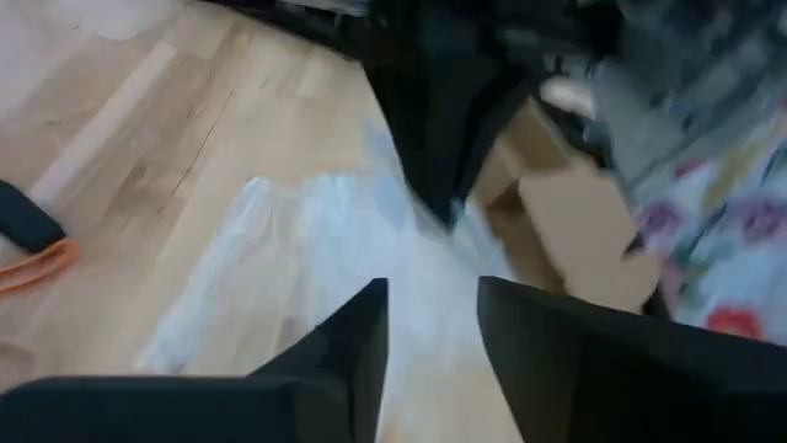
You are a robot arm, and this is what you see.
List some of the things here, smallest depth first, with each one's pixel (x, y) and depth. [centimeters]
cardboard box: [565, 225], 38.4 cm
floral fabric: [718, 231], 114.4 cm

